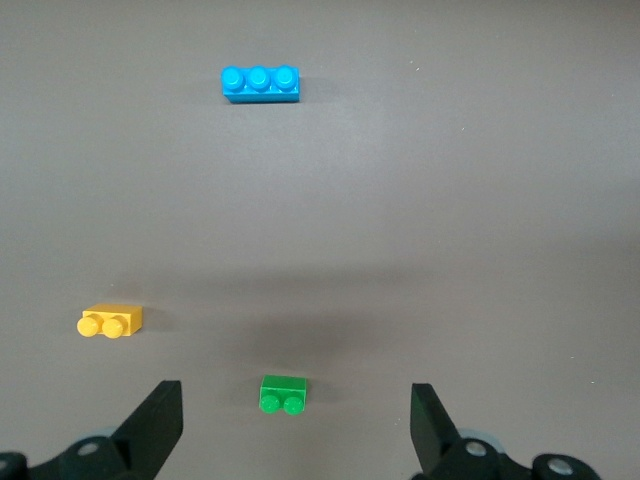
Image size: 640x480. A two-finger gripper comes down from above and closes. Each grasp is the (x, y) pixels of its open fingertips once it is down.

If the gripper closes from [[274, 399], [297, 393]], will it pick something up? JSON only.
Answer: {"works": false, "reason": "too_narrow"}

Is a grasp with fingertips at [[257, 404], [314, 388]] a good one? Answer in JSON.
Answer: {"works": true}

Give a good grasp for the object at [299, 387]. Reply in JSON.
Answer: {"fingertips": [[276, 413], [282, 373]]}

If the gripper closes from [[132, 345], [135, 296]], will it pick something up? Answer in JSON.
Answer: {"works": true}

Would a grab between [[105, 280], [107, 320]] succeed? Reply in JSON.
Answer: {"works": false, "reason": "finger_hits_object"}

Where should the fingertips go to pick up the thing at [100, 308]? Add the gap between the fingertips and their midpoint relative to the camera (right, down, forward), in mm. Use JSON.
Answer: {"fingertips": [[110, 339], [112, 297]], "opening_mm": 60, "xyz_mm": [-286, 101, 520]}

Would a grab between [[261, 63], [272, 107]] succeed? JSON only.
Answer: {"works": true}

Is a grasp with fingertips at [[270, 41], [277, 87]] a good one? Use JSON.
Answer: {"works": false, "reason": "finger_hits_object"}

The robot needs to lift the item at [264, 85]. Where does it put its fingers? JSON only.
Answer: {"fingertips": [[261, 64], [263, 105]]}

